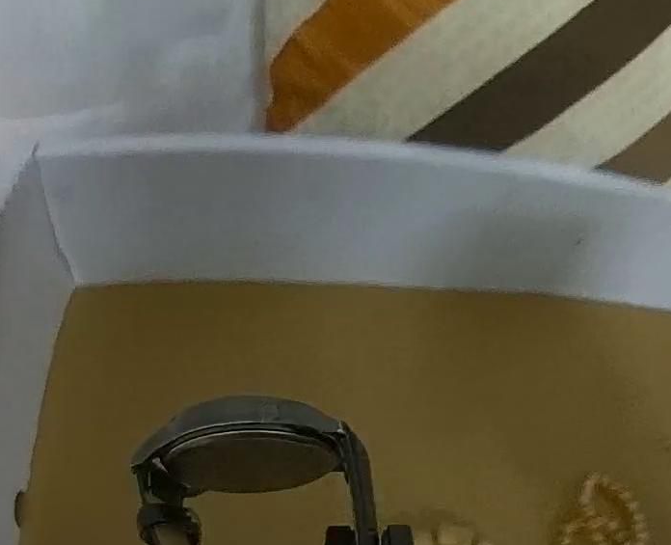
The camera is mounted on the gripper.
Between the surface at (282, 262) and the surface at (542, 467), the one closer to the camera is the surface at (542, 467).
The surface at (601, 146) sits 305 millimeters from the camera.
In this image, the depth of the surface at (528, 77) is roughly 285 millimeters.
Looking through the camera, the surface at (85, 489) is about 243 millimeters away.
